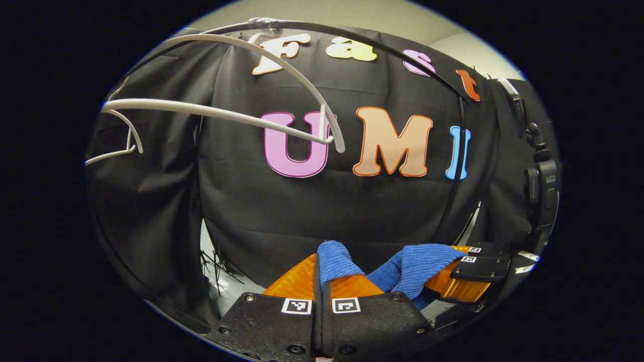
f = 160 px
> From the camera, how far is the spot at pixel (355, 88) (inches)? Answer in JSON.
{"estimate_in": 19.9}
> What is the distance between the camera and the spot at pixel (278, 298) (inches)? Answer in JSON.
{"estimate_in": 2.4}
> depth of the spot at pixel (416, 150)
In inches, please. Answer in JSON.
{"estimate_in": 21.3}
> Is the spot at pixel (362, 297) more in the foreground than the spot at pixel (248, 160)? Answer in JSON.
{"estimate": true}
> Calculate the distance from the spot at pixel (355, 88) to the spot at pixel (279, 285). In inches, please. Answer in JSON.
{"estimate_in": 26.2}
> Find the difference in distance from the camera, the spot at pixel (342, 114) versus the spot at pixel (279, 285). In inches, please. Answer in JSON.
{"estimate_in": 17.7}
